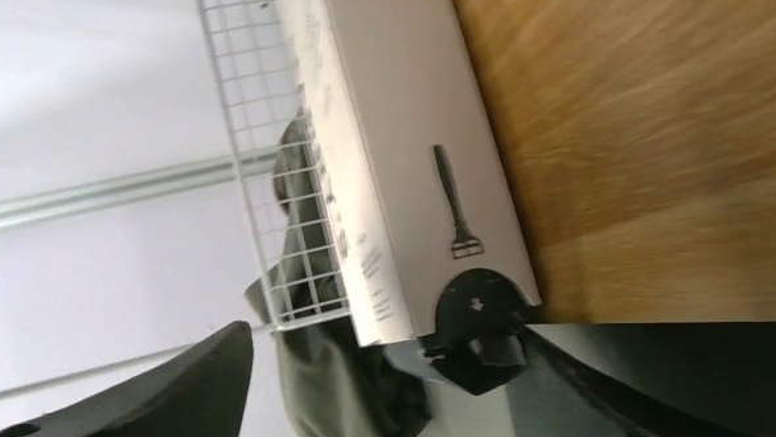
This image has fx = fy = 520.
In image terms, the vertical direction the dark cloth located at (356, 408) must move to reach the white box located at (370, 20) is up.
With respect to the dark cloth located at (356, 408), the fingertips show up on the right side of the frame.
Compared with the dark cloth located at (356, 408), the white box located at (370, 20) is, in distance from the camera, closer.
